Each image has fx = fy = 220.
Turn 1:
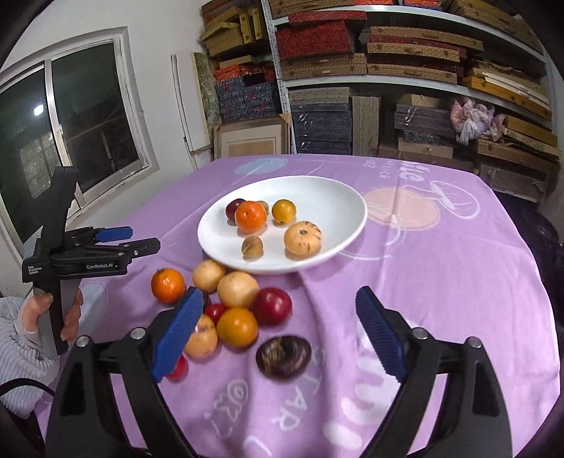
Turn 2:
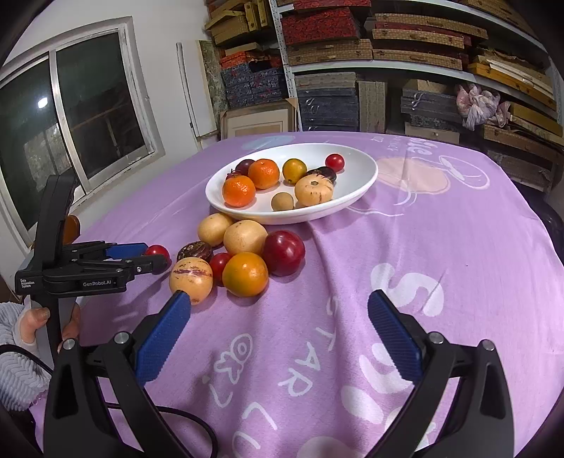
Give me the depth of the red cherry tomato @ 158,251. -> 0.223 metres
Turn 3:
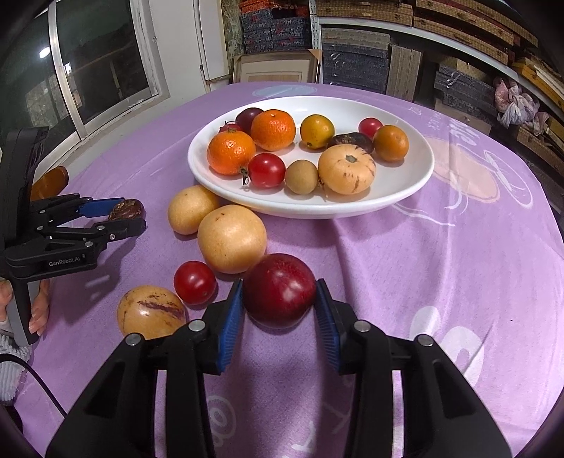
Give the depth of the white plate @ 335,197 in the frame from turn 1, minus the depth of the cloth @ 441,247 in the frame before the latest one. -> 0.178 metres
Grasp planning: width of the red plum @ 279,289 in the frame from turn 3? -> 0.041 metres
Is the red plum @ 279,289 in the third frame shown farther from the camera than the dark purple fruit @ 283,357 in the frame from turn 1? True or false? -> false
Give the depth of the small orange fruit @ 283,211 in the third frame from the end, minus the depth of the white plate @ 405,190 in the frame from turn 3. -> 0.197 metres
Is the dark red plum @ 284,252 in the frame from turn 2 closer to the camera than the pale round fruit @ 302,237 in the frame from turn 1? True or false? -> true
